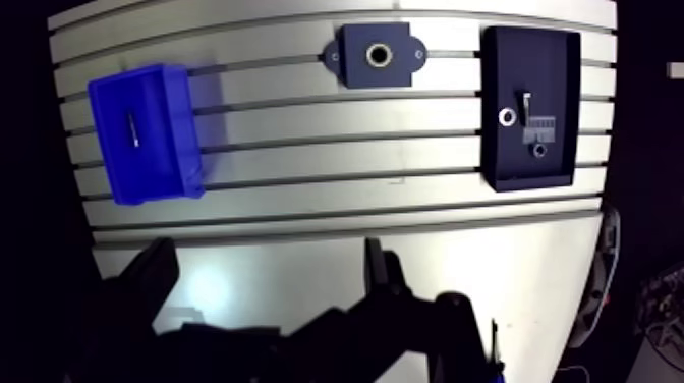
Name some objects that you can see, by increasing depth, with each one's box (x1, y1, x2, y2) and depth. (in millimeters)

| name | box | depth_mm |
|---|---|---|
| silver metal ring | [365, 43, 393, 68] | 414 |
| black tray | [481, 26, 581, 192] | 437 |
| blue plastic bin | [89, 65, 205, 205] | 452 |
| silver metal ring | [499, 107, 517, 127] | 455 |
| gray plastic part | [567, 206, 620, 348] | 535 |

